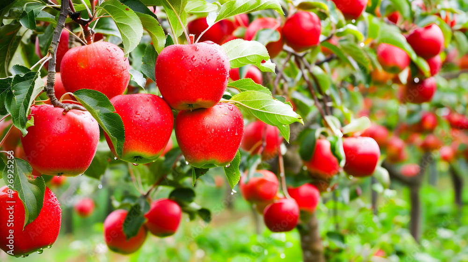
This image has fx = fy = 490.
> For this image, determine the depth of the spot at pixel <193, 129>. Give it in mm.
Approximately 503 millimeters.
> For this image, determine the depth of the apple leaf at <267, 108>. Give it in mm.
Approximately 508 millimeters.
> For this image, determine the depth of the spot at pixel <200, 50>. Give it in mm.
Approximately 489 millimeters.
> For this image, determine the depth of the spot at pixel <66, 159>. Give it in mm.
Approximately 494 millimeters.
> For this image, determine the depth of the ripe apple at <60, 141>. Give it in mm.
Approximately 488 millimeters.
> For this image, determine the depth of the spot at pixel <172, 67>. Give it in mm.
Approximately 487 millimeters.
